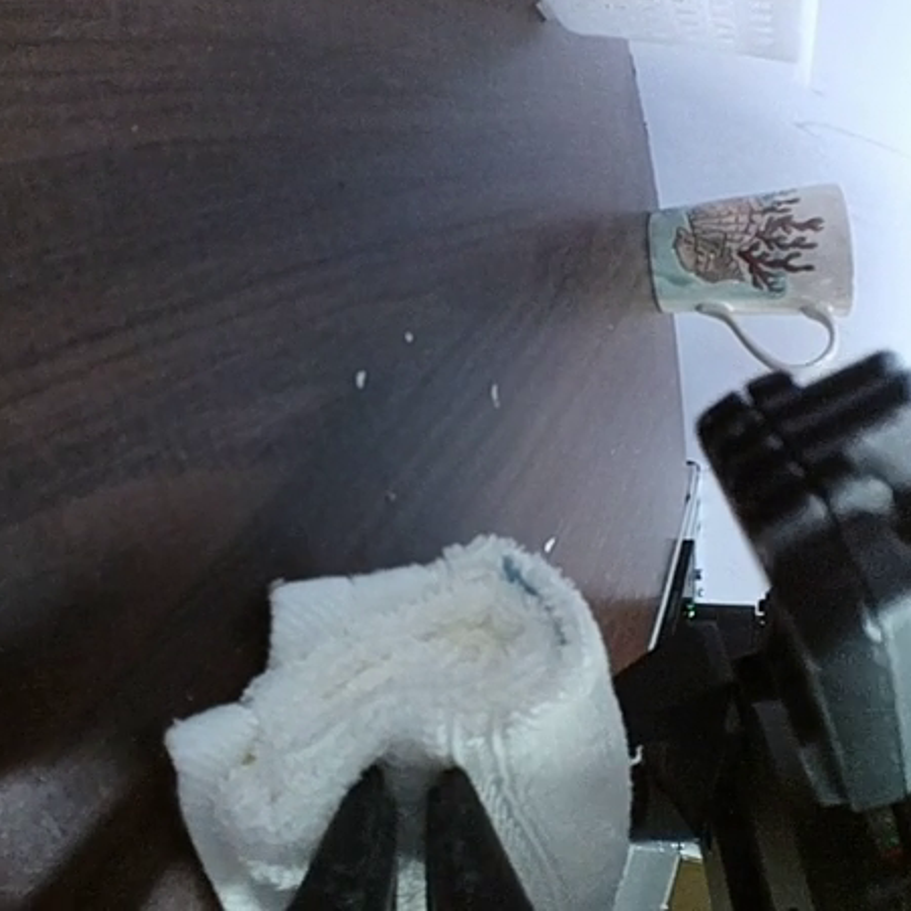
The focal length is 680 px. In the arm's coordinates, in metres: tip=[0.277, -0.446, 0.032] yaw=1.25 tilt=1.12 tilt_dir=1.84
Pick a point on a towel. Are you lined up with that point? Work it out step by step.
Towel: at (468, 663)
Spot straight below the gripper: (408, 798)
Gap right in the picture: about 0.003 m
Gap up in the picture: about 0.022 m
Picture right, in the arm's axes = (cos(yaw), sin(yaw)) = (cos(1.25), sin(1.25)) = (0.315, 0.949)
Picture up, in the arm's axes = (-sin(yaw), cos(yaw)) = (-0.949, 0.315)
Move = gap right * picture right + gap up * picture up = 0.003 * (0.315, 0.949) + 0.022 * (-0.949, 0.315) = (-0.020, 0.010) m
Target = tip + move = (0.277, -0.446) + (-0.020, 0.010) = (0.257, -0.436) m
Distance to move = sqrt((-0.020)^2 + 0.010^2) = 0.022 m
Lined up (within 0.02 m)? 0.022 >= 0.02, so no
